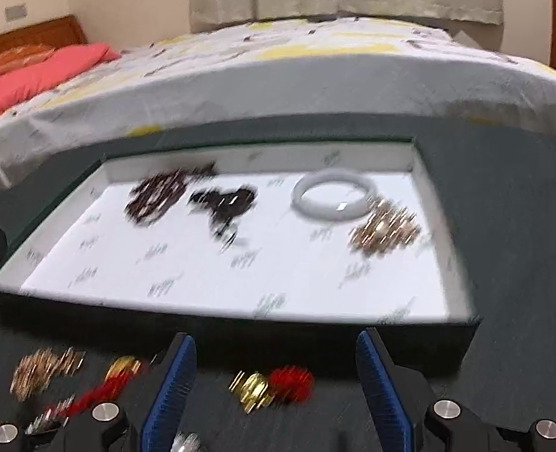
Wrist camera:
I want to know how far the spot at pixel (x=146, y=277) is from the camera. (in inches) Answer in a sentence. From where the picture was taken, the spot at pixel (x=146, y=277) is about 9.5 inches away.
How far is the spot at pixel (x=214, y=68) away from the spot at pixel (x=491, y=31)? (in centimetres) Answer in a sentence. Between the spot at pixel (x=214, y=68) and the spot at pixel (x=491, y=31), the distance is 176.4 centimetres.
